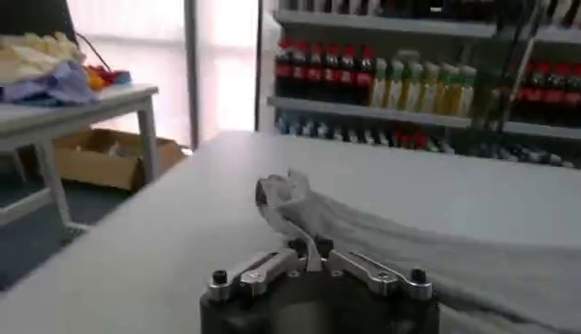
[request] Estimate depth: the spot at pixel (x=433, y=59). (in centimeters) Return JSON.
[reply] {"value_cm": 152.3}
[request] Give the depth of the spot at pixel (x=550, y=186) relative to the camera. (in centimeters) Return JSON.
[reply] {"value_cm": 49.5}
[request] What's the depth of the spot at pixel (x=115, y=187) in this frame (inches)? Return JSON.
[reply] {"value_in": 74.8}
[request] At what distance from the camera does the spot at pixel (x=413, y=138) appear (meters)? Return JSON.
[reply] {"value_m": 1.378}
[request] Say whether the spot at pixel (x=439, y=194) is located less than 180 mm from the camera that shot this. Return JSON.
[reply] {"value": false}
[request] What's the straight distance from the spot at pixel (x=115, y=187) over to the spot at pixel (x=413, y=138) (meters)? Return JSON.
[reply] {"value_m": 1.782}
